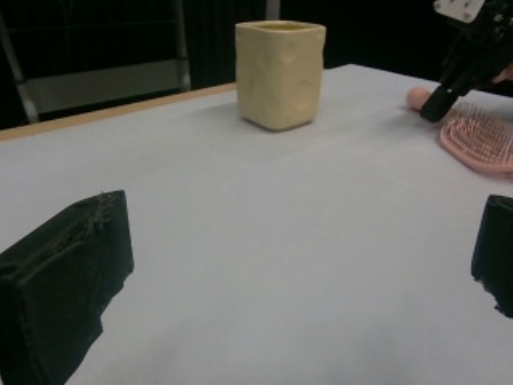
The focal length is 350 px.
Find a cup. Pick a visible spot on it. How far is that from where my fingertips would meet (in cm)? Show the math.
Where the fingertips would meet: pixel (298, 215), depth ≈ 11.4 cm
Cup: pixel (279, 44), depth ≈ 35.3 cm
Forward = object depth − fingertip depth = 35.3 − 11.4 = 23.9 cm
Right of the fingertips ≈ 0.1 cm
Down from the fingertips ≈ -15.8 cm
Distance = √(forward² + right² + down²) = √(23.9² + 0.1² + (-15.8)²) = 28.7 cm
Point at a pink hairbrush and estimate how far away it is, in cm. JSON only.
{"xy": [497, 149], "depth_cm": 35.9}
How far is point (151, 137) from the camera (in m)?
0.390
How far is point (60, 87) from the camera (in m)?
1.543
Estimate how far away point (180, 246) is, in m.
0.235
